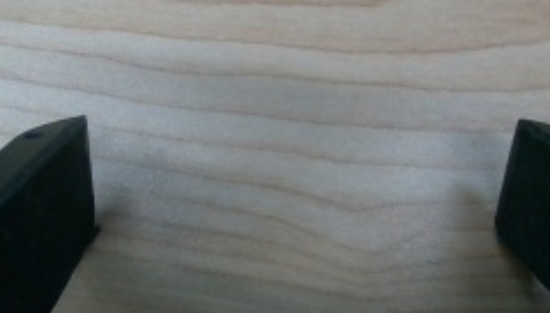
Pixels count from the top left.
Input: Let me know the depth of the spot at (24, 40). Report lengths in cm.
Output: 11.7 centimetres.
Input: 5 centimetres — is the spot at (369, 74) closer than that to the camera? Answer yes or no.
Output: No.
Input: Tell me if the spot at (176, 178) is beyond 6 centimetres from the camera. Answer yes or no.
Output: Yes.
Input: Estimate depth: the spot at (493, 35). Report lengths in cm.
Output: 12.3 centimetres.
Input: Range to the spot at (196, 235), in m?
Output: 0.100 metres.
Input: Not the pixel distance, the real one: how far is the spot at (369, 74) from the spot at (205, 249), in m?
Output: 0.055 metres.
